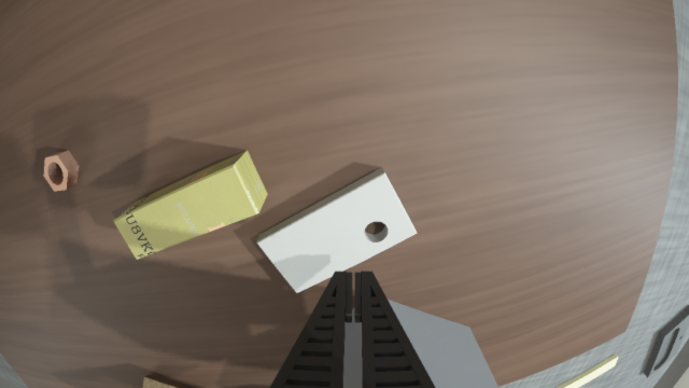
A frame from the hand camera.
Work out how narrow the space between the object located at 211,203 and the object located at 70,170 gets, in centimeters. 4.1
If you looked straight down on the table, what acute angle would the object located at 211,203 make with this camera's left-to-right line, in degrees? 20
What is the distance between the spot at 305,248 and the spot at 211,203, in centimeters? 4.9
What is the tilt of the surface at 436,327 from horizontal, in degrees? 90
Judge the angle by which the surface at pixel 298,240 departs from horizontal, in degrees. 0
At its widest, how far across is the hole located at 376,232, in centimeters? 1.1
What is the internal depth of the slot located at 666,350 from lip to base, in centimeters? 0.6
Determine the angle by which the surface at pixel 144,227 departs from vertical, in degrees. 90
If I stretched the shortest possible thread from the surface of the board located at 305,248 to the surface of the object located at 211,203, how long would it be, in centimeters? 1.6
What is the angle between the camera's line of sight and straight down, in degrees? 21
